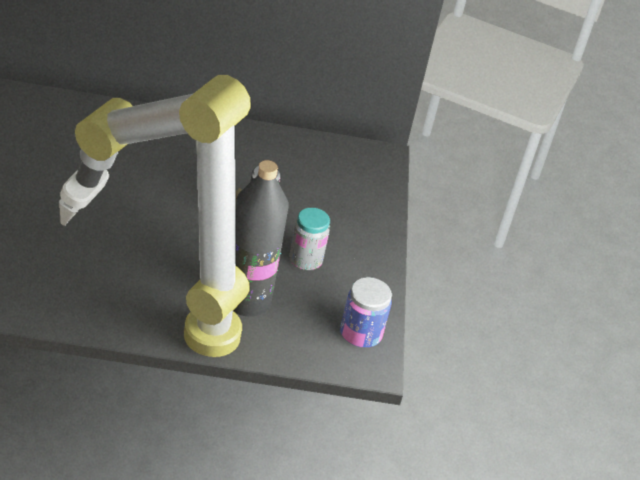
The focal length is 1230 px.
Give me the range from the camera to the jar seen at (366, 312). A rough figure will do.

2.1 m

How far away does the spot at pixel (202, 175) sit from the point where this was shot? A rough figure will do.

1.9 m

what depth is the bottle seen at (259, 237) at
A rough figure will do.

2.1 m

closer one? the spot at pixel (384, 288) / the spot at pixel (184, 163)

The spot at pixel (384, 288)

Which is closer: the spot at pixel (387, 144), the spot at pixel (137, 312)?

The spot at pixel (137, 312)

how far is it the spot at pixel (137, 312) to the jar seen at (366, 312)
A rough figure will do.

0.4 m

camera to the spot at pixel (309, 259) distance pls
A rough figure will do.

2.3 m

